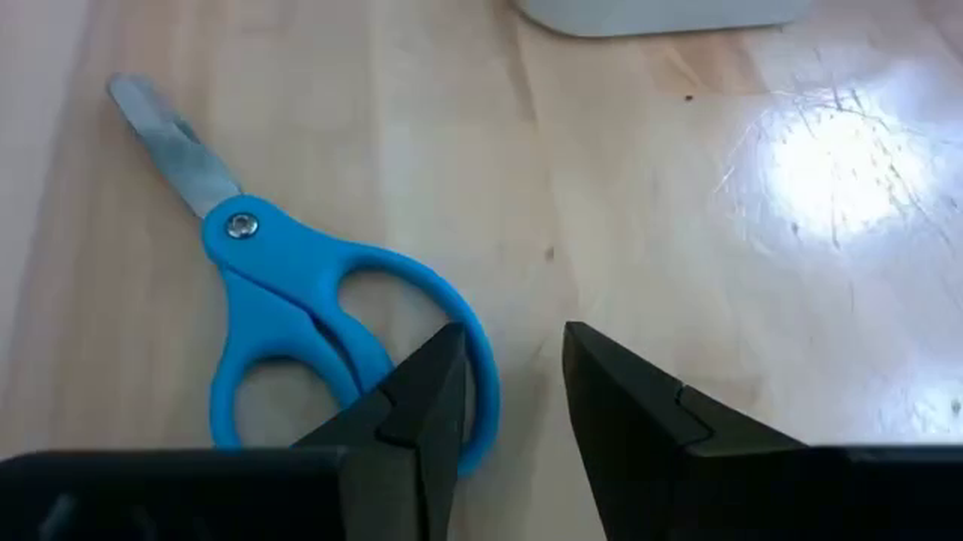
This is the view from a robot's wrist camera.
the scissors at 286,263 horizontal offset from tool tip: 5.2 centimeters left
